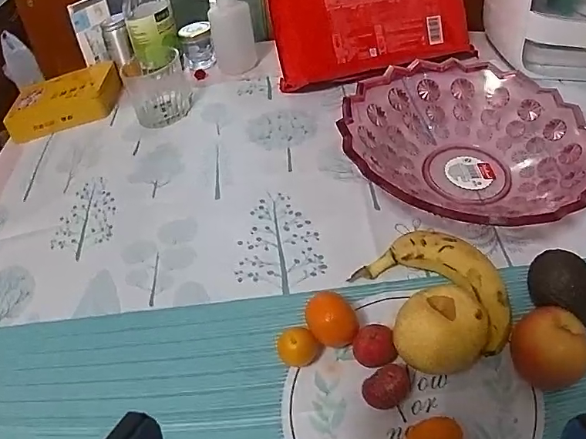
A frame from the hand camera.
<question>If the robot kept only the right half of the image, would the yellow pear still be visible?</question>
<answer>Yes.</answer>
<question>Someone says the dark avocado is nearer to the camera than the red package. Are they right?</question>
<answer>Yes.</answer>
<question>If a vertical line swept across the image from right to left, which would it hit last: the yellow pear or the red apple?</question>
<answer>The yellow pear.</answer>
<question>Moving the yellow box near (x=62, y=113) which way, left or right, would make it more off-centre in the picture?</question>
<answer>Left.</answer>
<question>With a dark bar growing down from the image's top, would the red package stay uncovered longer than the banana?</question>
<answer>No.</answer>
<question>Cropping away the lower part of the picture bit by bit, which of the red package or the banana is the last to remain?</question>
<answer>The red package.</answer>
